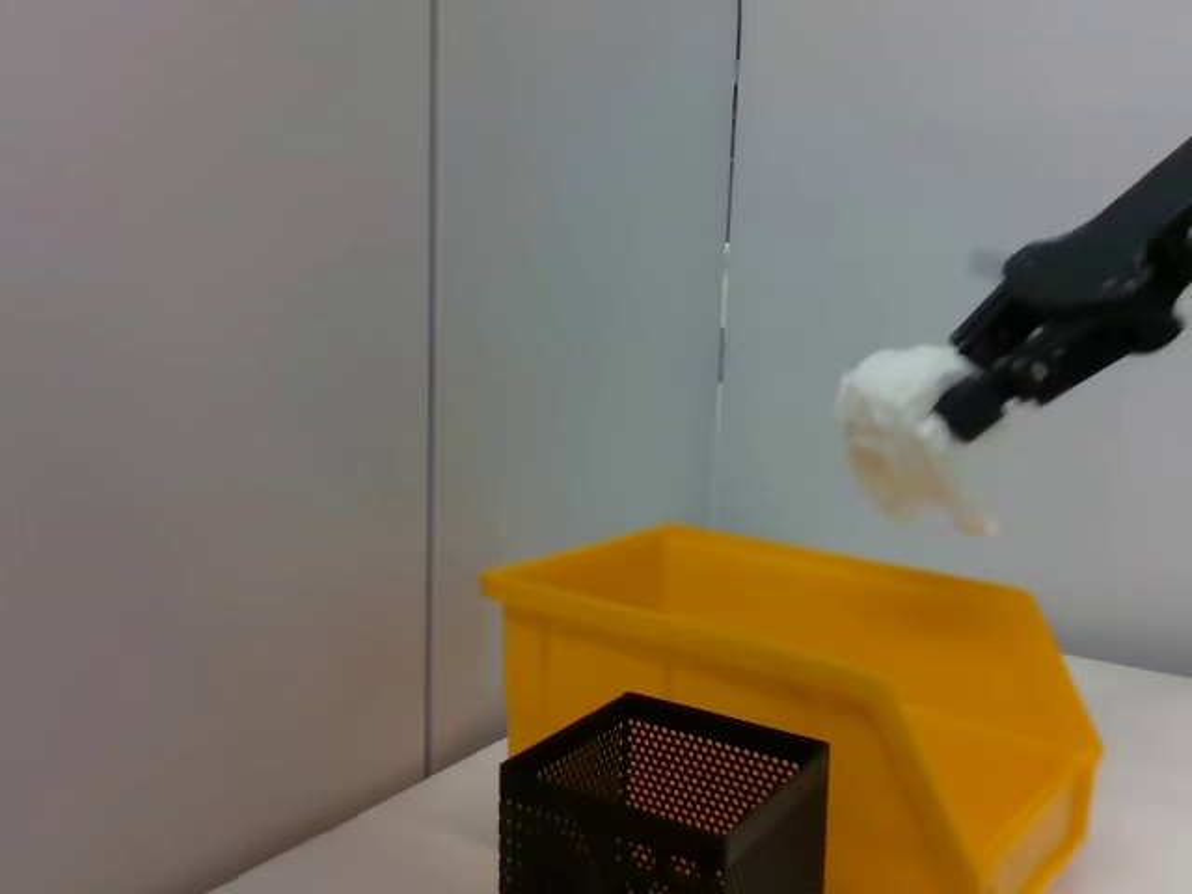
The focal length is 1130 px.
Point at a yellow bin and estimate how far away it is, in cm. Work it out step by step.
Location: (934, 680)
Endpoints: (507, 663), (1094, 773)
Apparent size = sqrt((1094 - 507)**2 + (773 - 663)**2) = 597 px
True size ~ 23.7 cm
Distance from the camera = focal length * true size / apparent size = 1130 * 23.7 / 597 = 44.9 cm
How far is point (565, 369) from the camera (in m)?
0.670
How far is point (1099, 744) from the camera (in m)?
0.457
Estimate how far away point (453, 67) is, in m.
0.540
